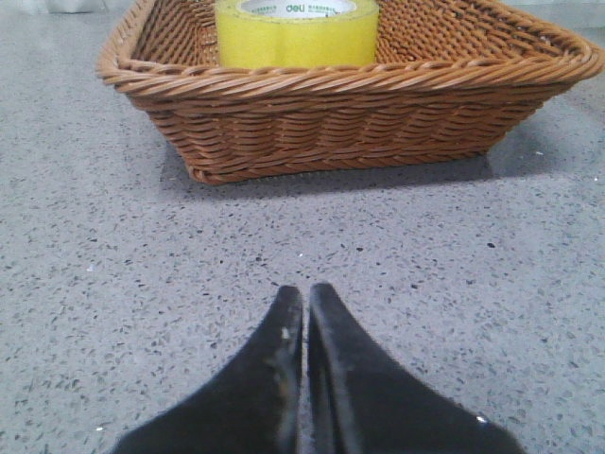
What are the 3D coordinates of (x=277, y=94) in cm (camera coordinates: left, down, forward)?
(1.0, -4.7, 19.1)

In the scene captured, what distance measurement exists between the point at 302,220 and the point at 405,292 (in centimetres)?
6.2

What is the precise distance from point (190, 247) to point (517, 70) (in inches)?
6.42

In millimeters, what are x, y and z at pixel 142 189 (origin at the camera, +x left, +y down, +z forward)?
(83, -10, 243)

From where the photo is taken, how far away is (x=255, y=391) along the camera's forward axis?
0.221 ft

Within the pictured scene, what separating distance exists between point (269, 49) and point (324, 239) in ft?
0.425

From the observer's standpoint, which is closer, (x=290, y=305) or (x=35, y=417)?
(x=290, y=305)

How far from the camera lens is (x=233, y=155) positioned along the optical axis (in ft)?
0.750

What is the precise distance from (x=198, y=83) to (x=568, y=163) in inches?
8.47

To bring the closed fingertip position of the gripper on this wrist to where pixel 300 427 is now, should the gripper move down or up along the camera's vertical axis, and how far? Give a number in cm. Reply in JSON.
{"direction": "down", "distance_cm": 3.3}

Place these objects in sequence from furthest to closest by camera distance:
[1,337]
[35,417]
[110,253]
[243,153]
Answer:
[243,153], [110,253], [1,337], [35,417]

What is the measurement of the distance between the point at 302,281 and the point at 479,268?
76 millimetres

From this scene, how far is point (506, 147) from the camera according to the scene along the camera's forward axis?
287 millimetres

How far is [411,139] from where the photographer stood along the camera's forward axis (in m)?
0.241

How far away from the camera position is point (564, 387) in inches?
5.99

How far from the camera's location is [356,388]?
0.068 metres

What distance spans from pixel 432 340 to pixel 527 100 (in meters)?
0.132

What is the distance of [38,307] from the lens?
17.7 centimetres

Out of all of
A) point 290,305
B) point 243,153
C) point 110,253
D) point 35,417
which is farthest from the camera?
point 243,153

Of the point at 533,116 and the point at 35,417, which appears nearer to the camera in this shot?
the point at 35,417

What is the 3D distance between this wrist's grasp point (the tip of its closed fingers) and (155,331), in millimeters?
75

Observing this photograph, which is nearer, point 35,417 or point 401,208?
point 35,417

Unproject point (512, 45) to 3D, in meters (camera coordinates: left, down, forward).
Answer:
(-0.124, -0.096, 0.278)

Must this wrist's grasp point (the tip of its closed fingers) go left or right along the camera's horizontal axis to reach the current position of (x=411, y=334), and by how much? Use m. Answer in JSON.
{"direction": "right", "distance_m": 0.040}

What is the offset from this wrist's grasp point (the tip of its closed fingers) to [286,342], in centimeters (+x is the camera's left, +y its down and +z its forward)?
(0.2, -0.9, -3.3)

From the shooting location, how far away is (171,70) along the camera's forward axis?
0.635 feet

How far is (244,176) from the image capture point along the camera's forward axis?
0.806ft
